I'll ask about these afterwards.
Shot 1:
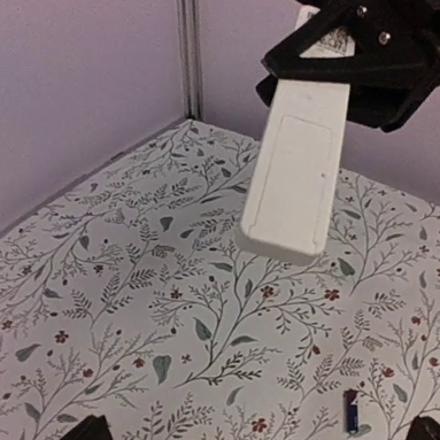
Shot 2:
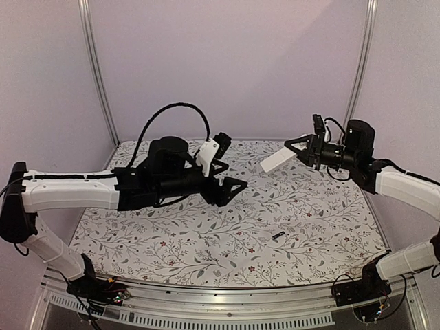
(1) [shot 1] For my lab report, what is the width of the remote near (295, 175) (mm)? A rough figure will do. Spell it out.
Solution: Thirty-four millimetres.
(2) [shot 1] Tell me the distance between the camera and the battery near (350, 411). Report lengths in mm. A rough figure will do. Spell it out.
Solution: Three hundred thirty-eight millimetres.
